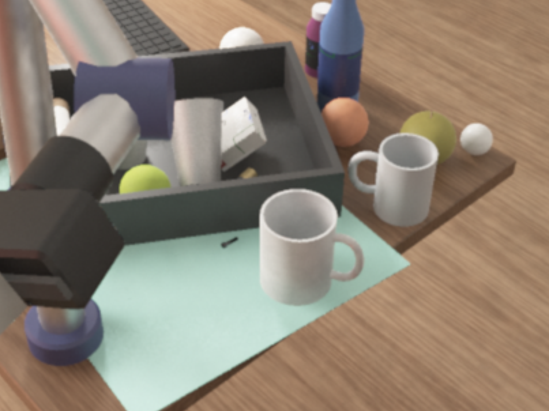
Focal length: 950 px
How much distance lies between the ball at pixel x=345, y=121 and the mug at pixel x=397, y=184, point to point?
Straight-line distance, the ball at pixel x=345, y=121 to the mug at pixel x=397, y=184: 0.15 m.

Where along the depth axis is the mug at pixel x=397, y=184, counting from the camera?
The mug at pixel x=397, y=184 sits 1.16 m from the camera.

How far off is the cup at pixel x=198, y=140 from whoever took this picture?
Looking through the camera, the cup at pixel x=198, y=140 is about 1.19 m away.

